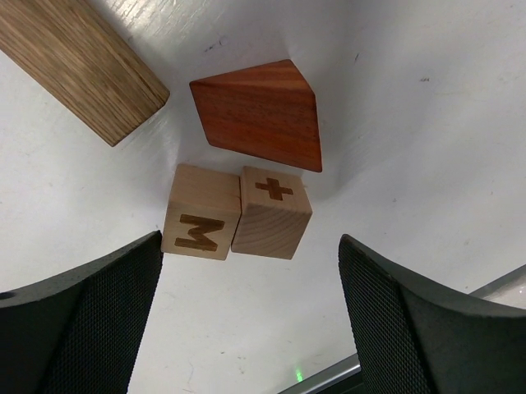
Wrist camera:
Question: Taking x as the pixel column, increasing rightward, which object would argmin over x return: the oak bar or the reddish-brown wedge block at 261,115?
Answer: the oak bar

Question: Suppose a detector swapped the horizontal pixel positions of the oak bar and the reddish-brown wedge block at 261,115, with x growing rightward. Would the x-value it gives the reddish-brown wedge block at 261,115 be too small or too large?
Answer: too small

